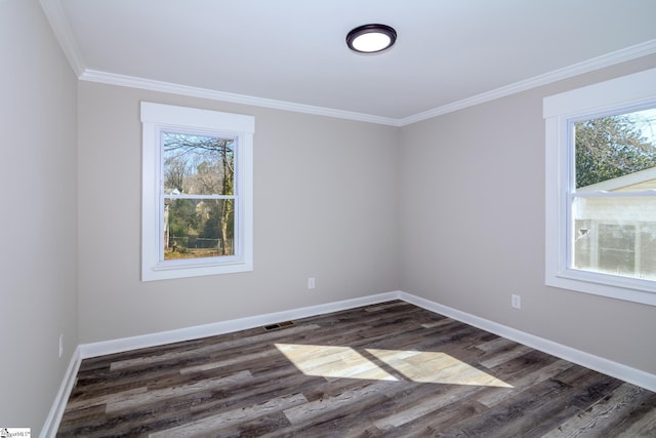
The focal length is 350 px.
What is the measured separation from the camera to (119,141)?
3123 millimetres

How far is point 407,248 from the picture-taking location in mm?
4676

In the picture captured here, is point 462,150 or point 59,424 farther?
point 462,150

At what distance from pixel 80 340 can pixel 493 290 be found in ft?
12.7

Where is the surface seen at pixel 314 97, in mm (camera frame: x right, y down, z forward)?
(-147, -1285, 3719)

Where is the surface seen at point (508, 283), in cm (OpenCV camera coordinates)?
(178, 63, 344)

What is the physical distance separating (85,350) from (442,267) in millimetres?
3677

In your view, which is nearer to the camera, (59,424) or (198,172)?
(59,424)

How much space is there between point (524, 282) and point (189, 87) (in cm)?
369

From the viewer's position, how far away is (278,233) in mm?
3922

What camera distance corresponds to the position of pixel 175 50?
8.53 feet

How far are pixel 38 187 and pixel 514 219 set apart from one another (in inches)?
145

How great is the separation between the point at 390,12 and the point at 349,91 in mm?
1437

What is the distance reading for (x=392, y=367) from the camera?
2.86m

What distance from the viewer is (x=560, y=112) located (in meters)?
2.98

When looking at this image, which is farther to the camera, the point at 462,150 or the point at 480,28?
the point at 462,150

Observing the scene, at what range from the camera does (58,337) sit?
2303 mm

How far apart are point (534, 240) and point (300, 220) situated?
7.80 ft

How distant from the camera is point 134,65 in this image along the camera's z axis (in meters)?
2.85

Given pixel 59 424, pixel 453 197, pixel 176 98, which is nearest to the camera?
pixel 59 424

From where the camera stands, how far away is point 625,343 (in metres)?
2.63

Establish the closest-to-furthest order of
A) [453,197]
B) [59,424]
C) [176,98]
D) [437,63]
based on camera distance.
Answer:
1. [59,424]
2. [437,63]
3. [176,98]
4. [453,197]

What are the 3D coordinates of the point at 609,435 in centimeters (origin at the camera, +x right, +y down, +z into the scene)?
(164, 126, 204)
